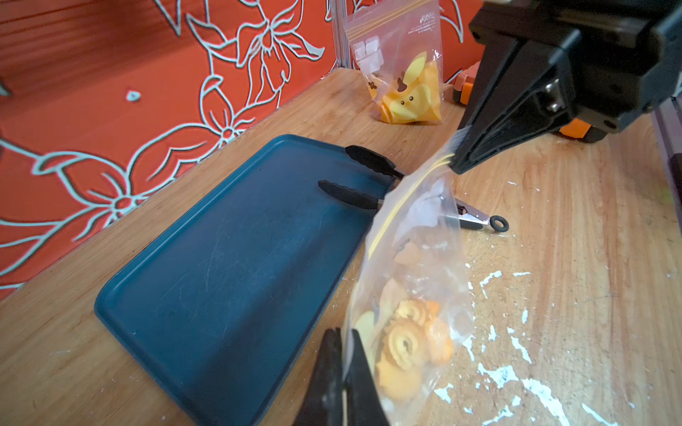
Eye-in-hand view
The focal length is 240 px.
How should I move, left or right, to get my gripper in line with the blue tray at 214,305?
left

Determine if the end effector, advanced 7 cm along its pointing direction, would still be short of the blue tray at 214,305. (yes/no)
Yes

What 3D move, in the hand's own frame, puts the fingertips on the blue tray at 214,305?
15.3 cm to the left, then 13.6 cm down, then 13.8 cm forward

